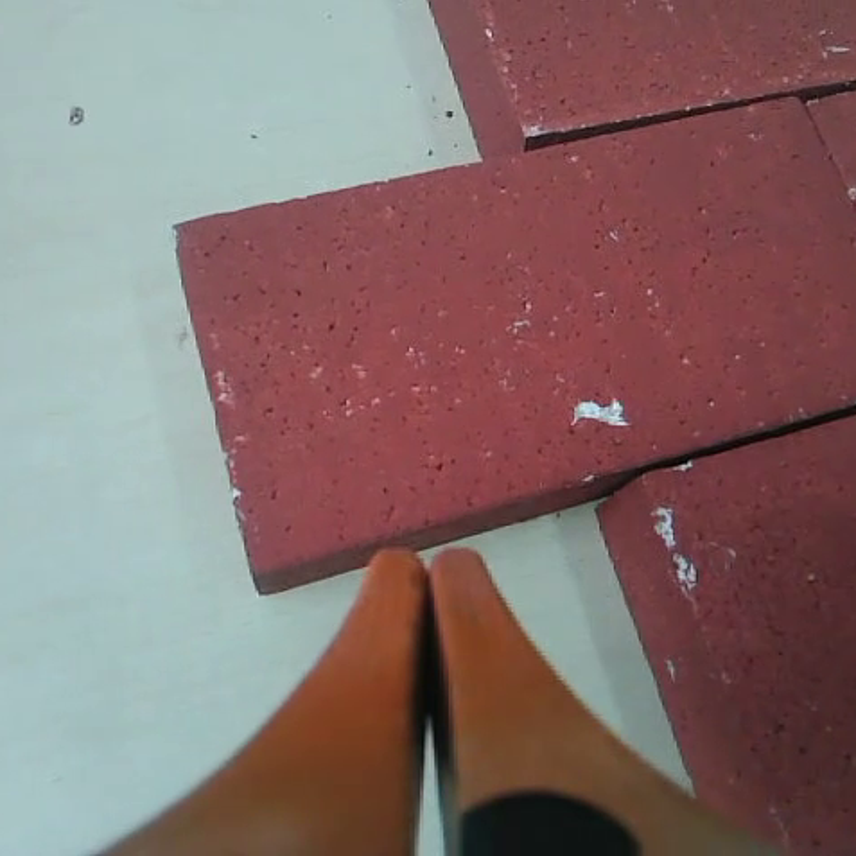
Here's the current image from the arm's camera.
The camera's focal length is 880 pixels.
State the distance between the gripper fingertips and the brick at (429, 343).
It measures 17.0cm.
